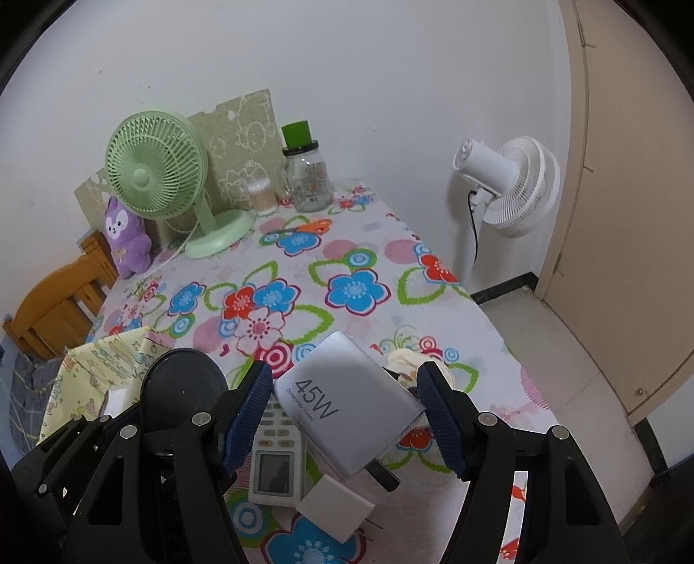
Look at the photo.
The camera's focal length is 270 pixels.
How far are point (254, 175) and the small white charger at (336, 508) from each other? 25.5 in.
Work out how far point (410, 303) is from the white remote control at (273, 456). 8.6 in.
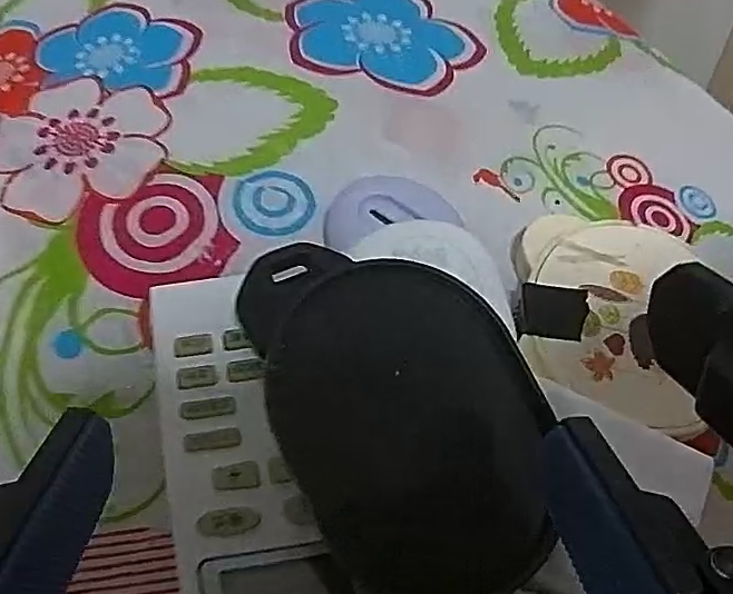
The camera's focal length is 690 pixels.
How far are the black oval case at (407, 417) and the white remote control at (273, 528) from each other? 1.5 in.
Work out how far point (220, 542) is from point (731, 532). 5.2 in.
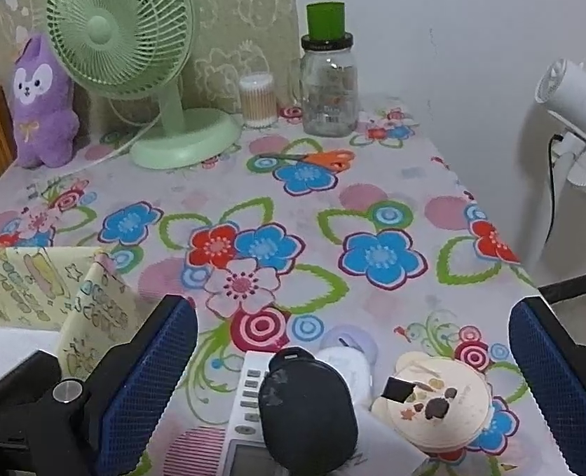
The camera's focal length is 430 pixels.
How far are the white remote control at (247, 433) and the cream bear-face compact at (444, 405) from each other? 5.0 in.
Work out how far point (508, 277) is from point (266, 219). 10.0 in.
